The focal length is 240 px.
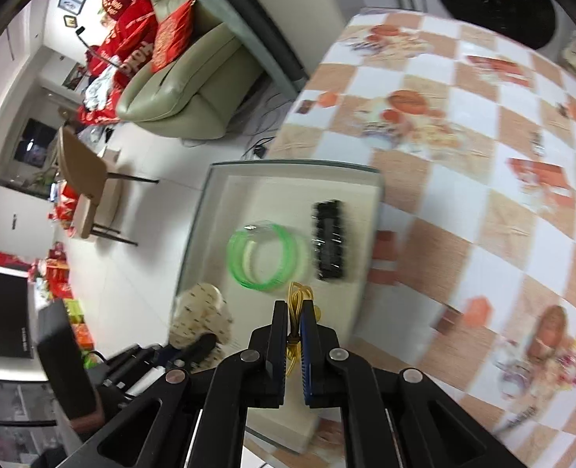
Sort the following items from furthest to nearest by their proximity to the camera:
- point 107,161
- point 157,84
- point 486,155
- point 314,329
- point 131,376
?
point 107,161, point 157,84, point 486,155, point 131,376, point 314,329

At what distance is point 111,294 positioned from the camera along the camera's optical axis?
1.498 m

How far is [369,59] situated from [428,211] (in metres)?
0.237

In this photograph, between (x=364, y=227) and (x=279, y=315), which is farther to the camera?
(x=364, y=227)

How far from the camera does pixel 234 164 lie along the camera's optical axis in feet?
0.906

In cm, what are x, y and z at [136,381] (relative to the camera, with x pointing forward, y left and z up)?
(15.7, 14.0, -13.2)

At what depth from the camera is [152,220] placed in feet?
4.424

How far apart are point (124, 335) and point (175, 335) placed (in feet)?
5.590

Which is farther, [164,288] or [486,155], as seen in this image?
[164,288]

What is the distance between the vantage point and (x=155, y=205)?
53.80 inches

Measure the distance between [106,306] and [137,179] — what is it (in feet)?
3.608

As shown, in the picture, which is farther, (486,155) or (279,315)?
(486,155)

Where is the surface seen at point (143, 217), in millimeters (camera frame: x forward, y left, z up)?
(1418, 972, 126)

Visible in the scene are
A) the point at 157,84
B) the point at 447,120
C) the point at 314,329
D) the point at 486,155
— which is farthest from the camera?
the point at 157,84

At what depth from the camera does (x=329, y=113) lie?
0.274m

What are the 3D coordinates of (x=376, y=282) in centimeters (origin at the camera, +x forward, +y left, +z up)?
(21.0, -8.2, -4.4)

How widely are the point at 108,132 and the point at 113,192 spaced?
1.814 metres

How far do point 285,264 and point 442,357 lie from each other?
17.8 cm

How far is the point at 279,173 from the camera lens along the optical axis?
0.272 meters

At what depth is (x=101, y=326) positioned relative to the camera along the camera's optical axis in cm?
155.0

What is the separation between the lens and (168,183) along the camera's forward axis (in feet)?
4.399

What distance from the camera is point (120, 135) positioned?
218.4cm

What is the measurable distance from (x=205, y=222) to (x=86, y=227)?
4.288 ft
